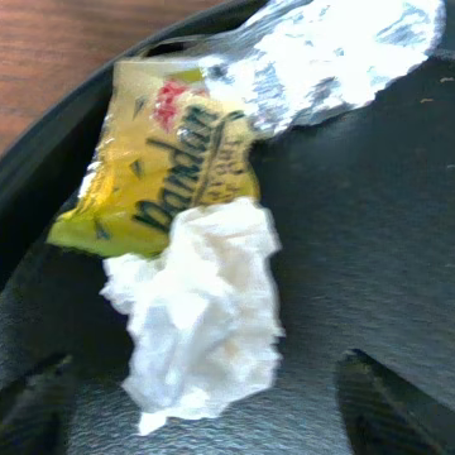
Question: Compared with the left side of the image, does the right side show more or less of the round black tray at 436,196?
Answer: more

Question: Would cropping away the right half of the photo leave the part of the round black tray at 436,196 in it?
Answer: no

